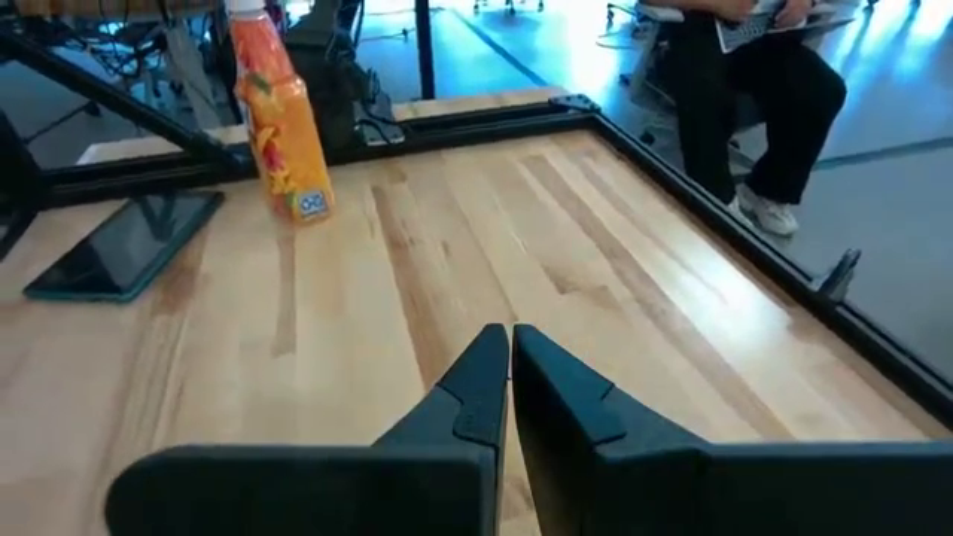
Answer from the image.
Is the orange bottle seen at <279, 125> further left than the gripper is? yes
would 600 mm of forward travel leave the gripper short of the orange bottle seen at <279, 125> no
